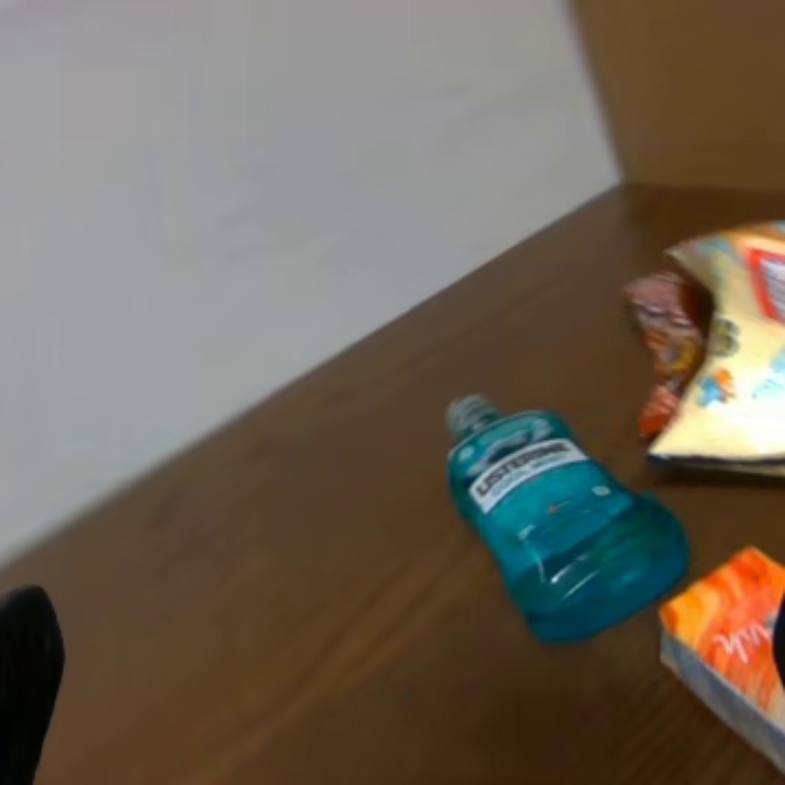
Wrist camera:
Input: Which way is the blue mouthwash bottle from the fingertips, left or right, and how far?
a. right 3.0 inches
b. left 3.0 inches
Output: a
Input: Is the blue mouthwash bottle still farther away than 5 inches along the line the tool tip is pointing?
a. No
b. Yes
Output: b
